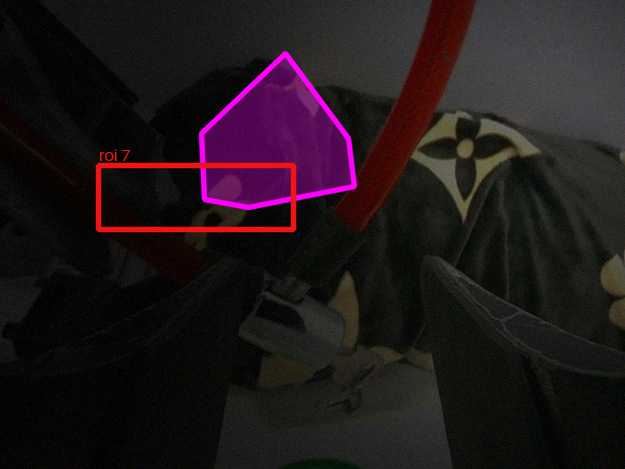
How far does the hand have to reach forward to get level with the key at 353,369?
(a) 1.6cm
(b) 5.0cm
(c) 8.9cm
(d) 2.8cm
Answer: c
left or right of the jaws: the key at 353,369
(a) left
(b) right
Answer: b
